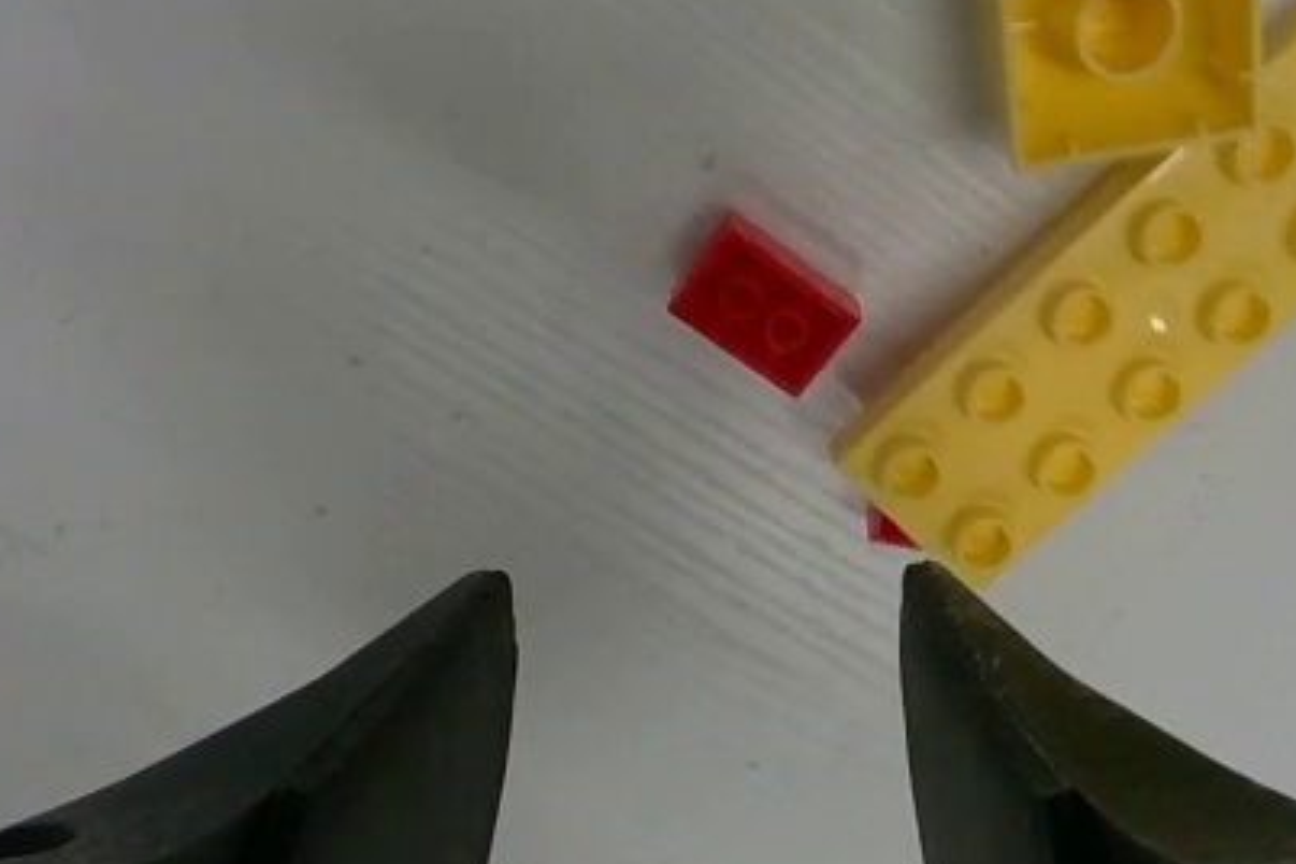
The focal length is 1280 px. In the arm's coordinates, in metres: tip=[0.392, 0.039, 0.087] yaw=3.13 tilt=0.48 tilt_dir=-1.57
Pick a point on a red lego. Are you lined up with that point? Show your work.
Red lego: at (749, 291)
Where the gripper would land: (721, 410)
Gap right in the picture ~ 0.005 m
Gap up in the picture ~ 0.022 m
Picture right, in the arm's axes = (cos(yaw), sin(yaw)) = (cos(3.13), sin(3.13)) = (-1.000, 0.012)
Picture up, in the arm's axes = (-sin(yaw), cos(yaw)) = (-0.012, -1.000)
Move = gap right * picture right + gap up * picture up = 0.005 * (-1.000, 0.012) + 0.022 * (-0.012, -1.000) = (-0.005, -0.022) m
Goal = tip + move = (0.392, 0.039) + (-0.005, -0.022) = (0.387, 0.017) m
Length of the move = sqrt((-0.005)**2 + (-0.022)**2) = 0.023 m
Lined up (within 0.02 m)? 0.023 >= 0.02, so no
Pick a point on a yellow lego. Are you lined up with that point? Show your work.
Yellow lego: at (1184, 259)
Where the gripper would land: (721, 410)
Gap right in the picture ~ 0.064 m
Gap up in the picture ~ 0.029 m
Picture right, in the arm's axes = (cos(yaw), sin(yaw)) = (cos(3.13), sin(3.13)) = (-1.000, 0.012)
Picture up, in the arm's axes = (-sin(yaw), cos(yaw)) = (-0.012, -1.000)
Move = gap right * picture right + gap up * picture up = 0.064 * (-1.000, 0.012) + 0.029 * (-0.012, -1.000) = (-0.064, -0.028) m
Goal = tip + move = (0.392, 0.039) + (-0.064, -0.028) = (0.328, 0.011) m
Length of the move = sqrt((-0.064)**2 + (-0.028)**2) = 0.070 m
Lined up (within 0.02 m)? 0.070 >= 0.02, so no
